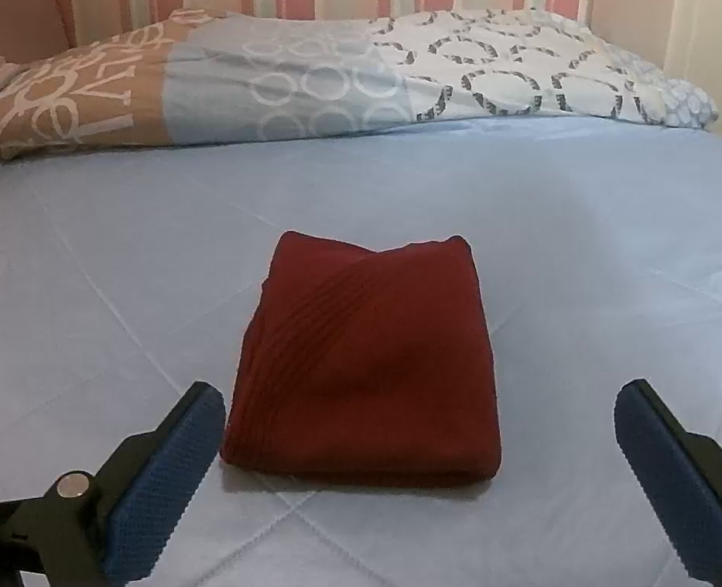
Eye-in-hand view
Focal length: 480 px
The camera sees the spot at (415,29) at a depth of 41.3 inches.
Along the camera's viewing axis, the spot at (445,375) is 14.4 inches out.
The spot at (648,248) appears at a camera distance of 22.5 inches.
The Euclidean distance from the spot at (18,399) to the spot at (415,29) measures 43.9 inches.
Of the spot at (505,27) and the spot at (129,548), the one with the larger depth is the spot at (505,27).
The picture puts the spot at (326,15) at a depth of 62.6 inches.
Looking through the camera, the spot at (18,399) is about 16.0 inches away.
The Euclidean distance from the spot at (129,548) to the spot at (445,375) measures 12.4 inches.
